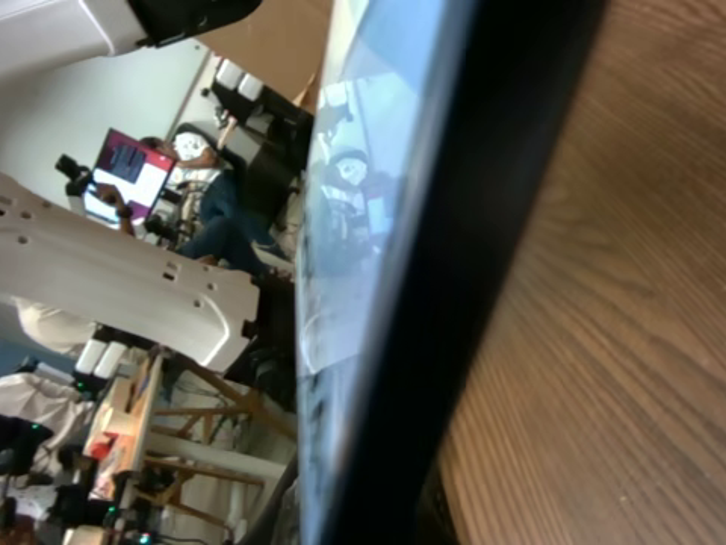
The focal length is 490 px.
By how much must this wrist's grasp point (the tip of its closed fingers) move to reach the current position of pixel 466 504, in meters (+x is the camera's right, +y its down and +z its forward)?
(0.073, 0.129, 0.250)

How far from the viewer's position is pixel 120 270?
32.1 centimetres

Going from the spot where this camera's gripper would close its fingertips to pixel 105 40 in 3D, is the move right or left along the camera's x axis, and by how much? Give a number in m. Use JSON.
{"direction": "left", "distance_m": 0.108}

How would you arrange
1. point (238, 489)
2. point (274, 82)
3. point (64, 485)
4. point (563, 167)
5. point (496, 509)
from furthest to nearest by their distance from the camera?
point (238, 489)
point (64, 485)
point (274, 82)
point (563, 167)
point (496, 509)

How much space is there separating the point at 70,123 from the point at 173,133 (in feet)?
2.30

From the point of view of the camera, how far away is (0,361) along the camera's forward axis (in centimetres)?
344.6

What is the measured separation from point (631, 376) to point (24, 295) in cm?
37.4

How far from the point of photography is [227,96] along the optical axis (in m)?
1.71

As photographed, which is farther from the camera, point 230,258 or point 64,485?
point 230,258

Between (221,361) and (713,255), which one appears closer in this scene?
(713,255)

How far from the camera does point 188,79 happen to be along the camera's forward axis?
3712 millimetres

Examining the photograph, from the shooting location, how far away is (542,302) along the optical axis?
36.1cm

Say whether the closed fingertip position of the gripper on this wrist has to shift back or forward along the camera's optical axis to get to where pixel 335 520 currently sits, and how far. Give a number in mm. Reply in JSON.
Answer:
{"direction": "back", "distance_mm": 37}

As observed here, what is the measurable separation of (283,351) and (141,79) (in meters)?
3.90

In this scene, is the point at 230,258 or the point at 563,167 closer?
the point at 563,167

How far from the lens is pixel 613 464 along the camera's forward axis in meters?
0.27

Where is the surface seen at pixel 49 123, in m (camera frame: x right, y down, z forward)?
(-2.256, -1.072, 3.503)

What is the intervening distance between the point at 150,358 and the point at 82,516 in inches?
26.58

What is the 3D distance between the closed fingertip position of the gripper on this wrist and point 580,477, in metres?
0.24

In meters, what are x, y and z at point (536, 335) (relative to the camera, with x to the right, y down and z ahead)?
(0.125, 0.045, 0.354)

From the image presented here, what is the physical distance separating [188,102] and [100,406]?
8.633 feet

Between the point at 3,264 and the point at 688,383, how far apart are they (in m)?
0.40

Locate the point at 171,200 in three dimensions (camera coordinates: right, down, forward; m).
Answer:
(-1.434, -0.539, 3.675)

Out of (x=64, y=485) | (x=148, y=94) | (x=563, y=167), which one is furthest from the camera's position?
(x=148, y=94)

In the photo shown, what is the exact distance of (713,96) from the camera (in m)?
0.31

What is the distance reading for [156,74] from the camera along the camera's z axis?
363.0 centimetres

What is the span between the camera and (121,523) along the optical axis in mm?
1393
